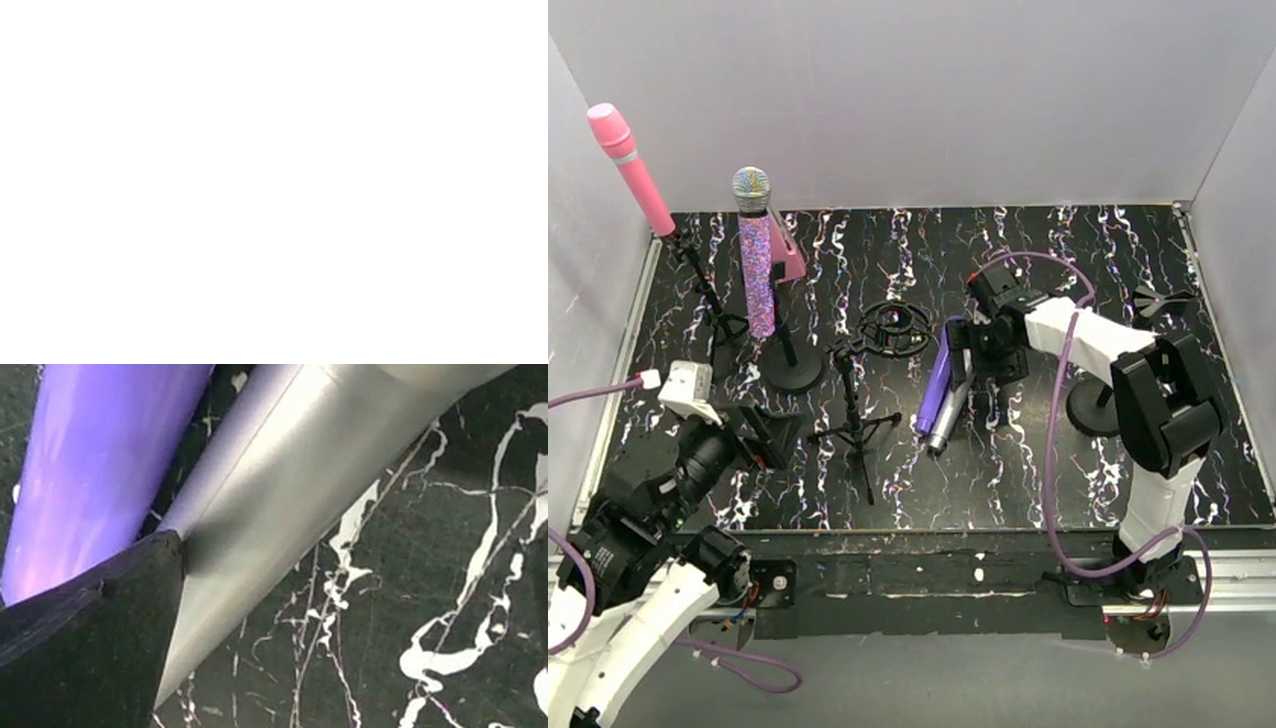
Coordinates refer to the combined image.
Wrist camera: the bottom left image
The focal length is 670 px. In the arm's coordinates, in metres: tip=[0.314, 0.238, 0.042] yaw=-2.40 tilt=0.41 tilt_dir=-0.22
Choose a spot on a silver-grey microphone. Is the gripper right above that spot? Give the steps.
Silver-grey microphone: at (361, 368)
Where the gripper would land: (381, 484)
Gap right in the image ≈ 0.004 m
Gap up in the image ≈ 0.049 m
Image right, in the arm's axes = (cos(yaw), sin(yaw)) = (cos(-2.40), sin(-2.40)) = (-0.737, -0.675)
Image up, in the arm's axes = (-sin(yaw), cos(yaw)) = (0.675, -0.737)
Move = gap right · image right + gap up · image up = 0.004 · (-0.737, -0.675) + 0.049 · (0.675, -0.737) = (0.030, -0.039) m
Goal = tip + move = (0.314, 0.238) + (0.030, -0.039) = (0.344, 0.199) m
Distance to move = √(0.030² + (-0.039)²) = 0.049 m
Lined up (within 0.02 m)? 0.049 ≥ 0.02, so no
